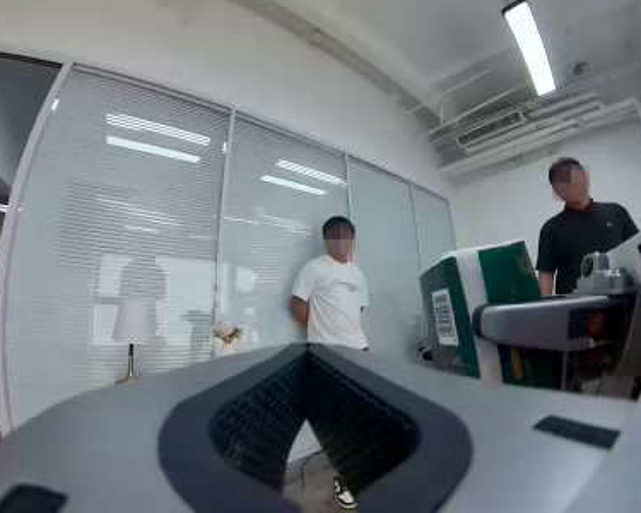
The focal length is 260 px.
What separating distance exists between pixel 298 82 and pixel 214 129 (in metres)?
1.003

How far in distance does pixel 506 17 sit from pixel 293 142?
1.856m

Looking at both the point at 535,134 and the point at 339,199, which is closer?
the point at 339,199

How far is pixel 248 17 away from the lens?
1.633m

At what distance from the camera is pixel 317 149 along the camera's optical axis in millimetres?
1988

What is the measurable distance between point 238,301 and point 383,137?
2349 mm

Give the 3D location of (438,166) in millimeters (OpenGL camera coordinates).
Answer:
(1799, 1321, -3565)

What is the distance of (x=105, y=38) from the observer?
0.929m

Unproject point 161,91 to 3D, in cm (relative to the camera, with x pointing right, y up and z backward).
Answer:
(-96.1, 97.5, -120.0)

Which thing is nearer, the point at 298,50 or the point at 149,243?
the point at 149,243

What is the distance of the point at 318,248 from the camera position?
1880 millimetres

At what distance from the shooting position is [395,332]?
2378 mm

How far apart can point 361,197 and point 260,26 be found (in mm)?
1823

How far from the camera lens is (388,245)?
244.9 centimetres

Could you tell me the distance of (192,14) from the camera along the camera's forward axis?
130.3 cm

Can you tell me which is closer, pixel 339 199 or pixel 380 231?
pixel 339 199

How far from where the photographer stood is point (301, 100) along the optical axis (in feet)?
6.371
